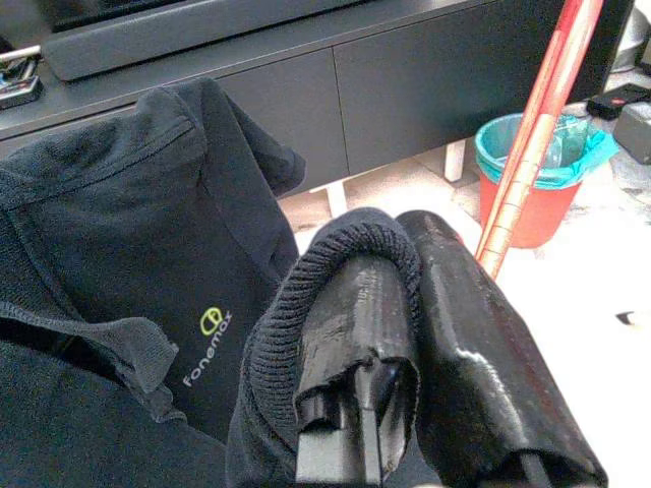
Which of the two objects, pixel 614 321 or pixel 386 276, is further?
pixel 614 321

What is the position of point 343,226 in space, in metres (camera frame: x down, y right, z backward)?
(-0.002, 0.003, -0.072)

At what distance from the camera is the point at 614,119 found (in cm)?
134.4

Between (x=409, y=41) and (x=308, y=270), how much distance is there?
90.3 cm

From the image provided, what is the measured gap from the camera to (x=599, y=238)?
3.395ft

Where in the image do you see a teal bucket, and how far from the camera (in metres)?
[494,141], 1.014 metres

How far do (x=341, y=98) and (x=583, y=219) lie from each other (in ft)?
2.395

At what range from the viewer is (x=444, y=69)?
91.8cm

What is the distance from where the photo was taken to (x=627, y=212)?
1081 millimetres

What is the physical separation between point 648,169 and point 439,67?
29.94 inches

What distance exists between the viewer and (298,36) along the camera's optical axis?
32.76 inches

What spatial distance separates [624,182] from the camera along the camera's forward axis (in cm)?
116.3

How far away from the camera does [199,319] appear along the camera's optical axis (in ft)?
1.060

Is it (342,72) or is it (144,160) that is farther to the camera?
(342,72)

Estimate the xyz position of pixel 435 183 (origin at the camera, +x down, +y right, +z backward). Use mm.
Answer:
(-175, 348, -1293)

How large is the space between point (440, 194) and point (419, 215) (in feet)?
3.987

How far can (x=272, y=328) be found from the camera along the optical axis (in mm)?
78
